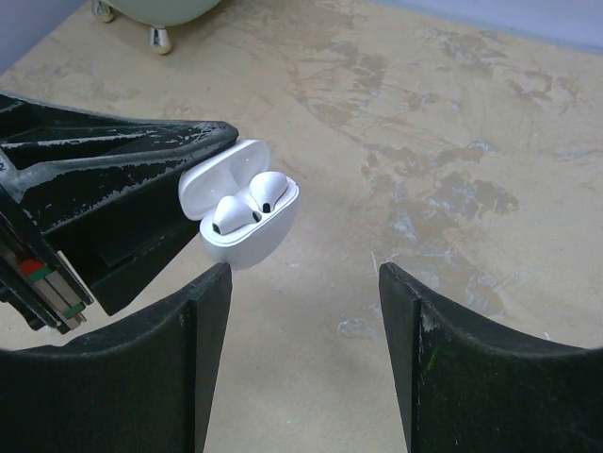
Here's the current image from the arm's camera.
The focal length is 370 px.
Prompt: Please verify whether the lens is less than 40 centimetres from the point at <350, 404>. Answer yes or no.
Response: yes

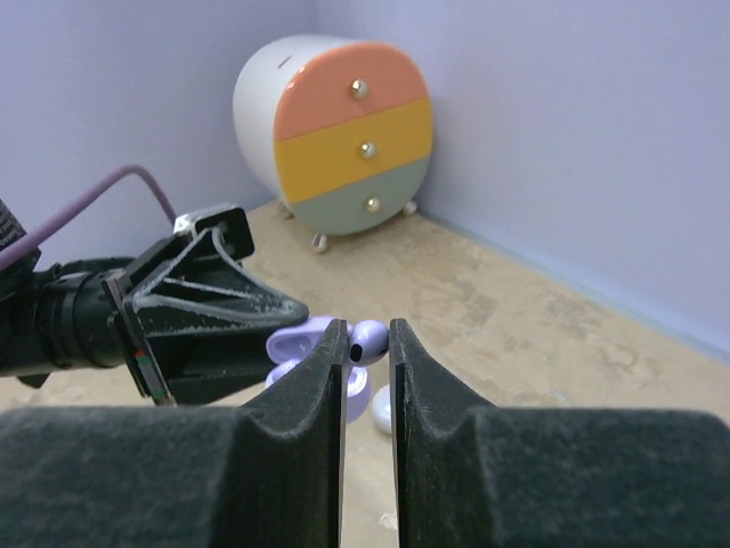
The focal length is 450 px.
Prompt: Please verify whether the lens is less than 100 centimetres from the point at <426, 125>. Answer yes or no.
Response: yes

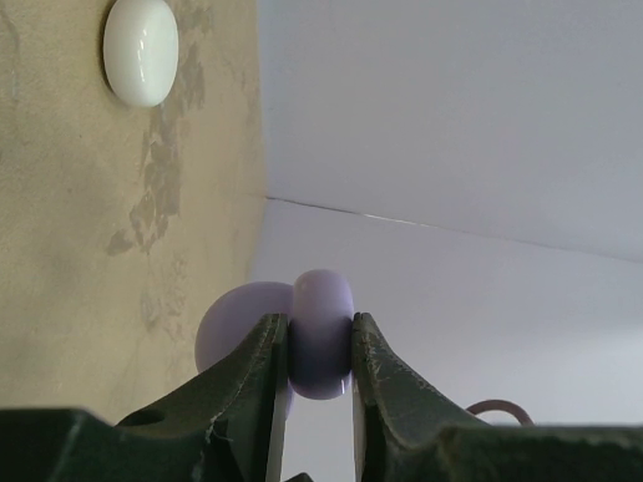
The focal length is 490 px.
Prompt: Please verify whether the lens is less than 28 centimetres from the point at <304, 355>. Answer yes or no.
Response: yes

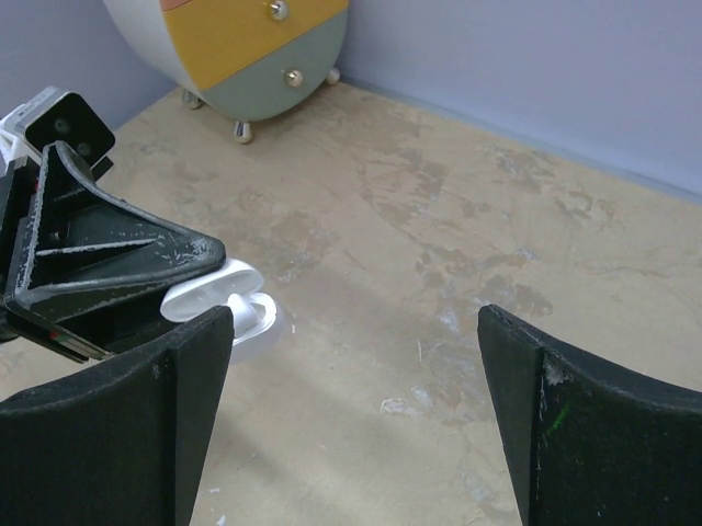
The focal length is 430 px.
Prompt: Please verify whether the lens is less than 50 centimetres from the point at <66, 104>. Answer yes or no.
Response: yes

